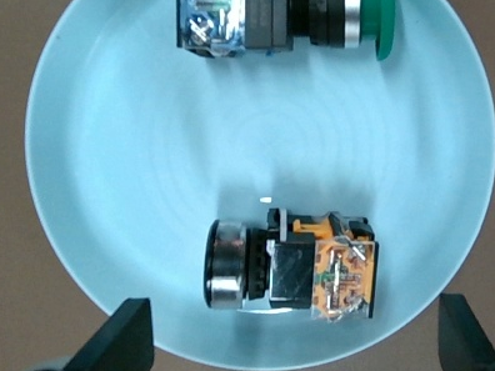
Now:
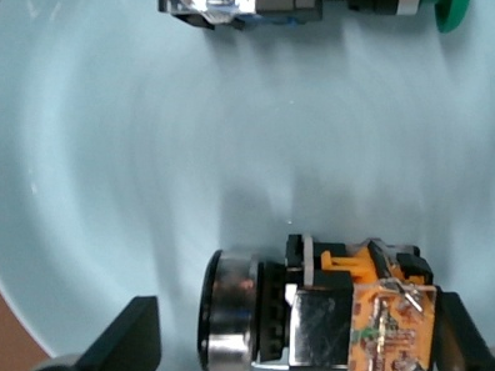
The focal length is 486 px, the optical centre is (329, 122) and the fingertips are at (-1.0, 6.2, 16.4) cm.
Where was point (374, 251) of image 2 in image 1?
[332, 220]
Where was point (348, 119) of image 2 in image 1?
[312, 122]
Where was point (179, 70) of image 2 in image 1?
[187, 87]
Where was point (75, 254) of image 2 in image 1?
[106, 222]
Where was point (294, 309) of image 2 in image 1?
[273, 258]
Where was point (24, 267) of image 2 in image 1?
[69, 231]
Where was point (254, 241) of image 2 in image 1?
[243, 214]
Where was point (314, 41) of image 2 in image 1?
[287, 65]
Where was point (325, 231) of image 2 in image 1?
[297, 207]
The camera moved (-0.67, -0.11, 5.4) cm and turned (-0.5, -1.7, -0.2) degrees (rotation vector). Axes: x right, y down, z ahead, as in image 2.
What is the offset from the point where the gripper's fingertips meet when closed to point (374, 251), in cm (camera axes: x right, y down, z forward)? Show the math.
In image 1: (332, 220)
Lens distortion: small
With the camera's turn undone = (332, 220) rotated by (0.5, 1.7, 0.2) degrees = (346, 216)
Parallax in y = 216 − 251 = -35 px
Pixels from centre = 216 − 122 = 94 px
Depth = (focal length × move down − pixels from centre × move ahead) / parallax = (486 × (-0.11) − 94 × 5.4) / (-35) = (-53.46 − 507.6) / (-35) = -561.06 / (-35) = 16.0 cm
Right of the camera = (x − centre x) × depth / focal length = (374 − 329) × 16.0 / 486 = 1.5 cm
Down from the camera = (y − centre y) × depth / focal length = (251 − 122) × 16.0 / 486 = 4.2 cm
Offset = (right, down, depth) − fingertips = (1.5, 4.2, 16.0) − (-1.0, 6.2, 16.4) = (2.5, -2.0, -0.4) cm
Would the fingertips close on that exact spot? no
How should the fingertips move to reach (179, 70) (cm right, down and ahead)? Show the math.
In image 1: (187, 87)
Lens distortion: small
With the camera's turn undone = (187, 87) rotated by (0.5, 1.7, 0.2) degrees = (203, 83)
Parallax in x = 203 − 179 = 24 px
Pixels from centre = 203 − 329 = -126 px
Depth = (focal length × move right − pixels from centre × move ahead) / parallax = (486 × (-0.67) − (-126) × 5.4) / 24 = (-325.62 − (-680.4)) / 24 = 354.78 / 24 = 14.8 cm
Right of the camera = (x − centre x) × depth / focal length = (179 − 329) × 14.8 / 486 = -4.6 cm
Down from the camera = (y − centre y) × depth / focal length = (70 − 122) × 14.8 / 486 = -1.6 cm
Offset = (right, down, depth) − fingertips = (-4.6, -1.6, 14.8) − (-1.0, 6.2, 16.4) = (-3.6, -7.8, -1.6) cm
Would the fingertips close on that exact spot? no
